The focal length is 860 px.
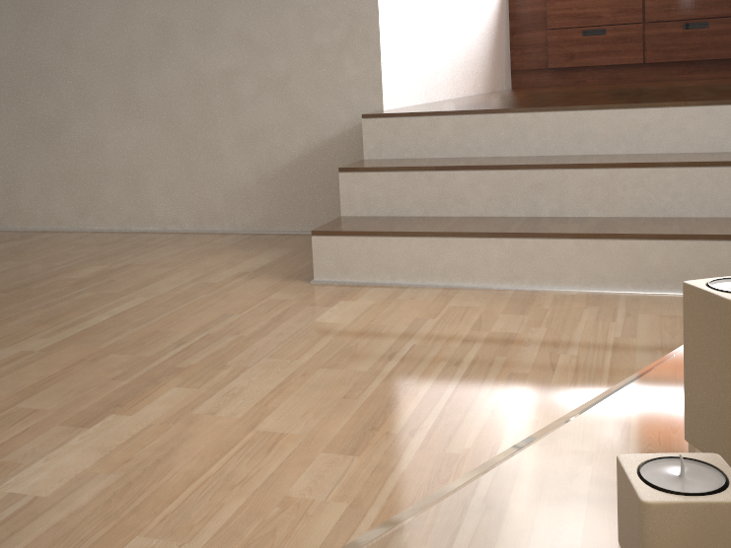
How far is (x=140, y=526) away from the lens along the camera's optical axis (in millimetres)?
1166

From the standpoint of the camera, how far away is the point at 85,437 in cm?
146

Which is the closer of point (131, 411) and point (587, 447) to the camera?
point (587, 447)

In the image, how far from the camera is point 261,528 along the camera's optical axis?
1.15 meters

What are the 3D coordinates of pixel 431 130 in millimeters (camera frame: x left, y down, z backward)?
(-214, -464, -2767)

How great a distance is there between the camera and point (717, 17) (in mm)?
5308

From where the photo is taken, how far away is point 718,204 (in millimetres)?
2320

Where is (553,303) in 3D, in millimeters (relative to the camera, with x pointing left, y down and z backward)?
(-458, 68, -2139)

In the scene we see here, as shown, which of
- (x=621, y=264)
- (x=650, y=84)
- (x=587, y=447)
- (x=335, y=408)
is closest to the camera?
(x=587, y=447)

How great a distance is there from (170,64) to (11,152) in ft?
2.85

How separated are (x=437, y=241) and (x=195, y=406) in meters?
0.96

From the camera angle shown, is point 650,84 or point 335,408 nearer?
point 335,408

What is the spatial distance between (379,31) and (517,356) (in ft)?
5.31

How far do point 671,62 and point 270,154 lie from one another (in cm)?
335

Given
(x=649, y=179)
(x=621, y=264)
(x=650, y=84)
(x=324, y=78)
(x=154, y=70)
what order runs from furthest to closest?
(x=650, y=84)
(x=154, y=70)
(x=324, y=78)
(x=649, y=179)
(x=621, y=264)

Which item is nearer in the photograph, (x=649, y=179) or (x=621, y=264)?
(x=621, y=264)

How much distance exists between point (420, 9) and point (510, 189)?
1.36 meters

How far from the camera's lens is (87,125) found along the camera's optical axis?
3.46 metres

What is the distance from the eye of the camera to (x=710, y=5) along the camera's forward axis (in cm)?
530

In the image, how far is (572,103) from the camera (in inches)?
109

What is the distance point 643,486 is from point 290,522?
696 mm

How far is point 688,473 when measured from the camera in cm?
56

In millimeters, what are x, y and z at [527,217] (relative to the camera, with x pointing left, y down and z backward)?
(-461, -163, -2475)
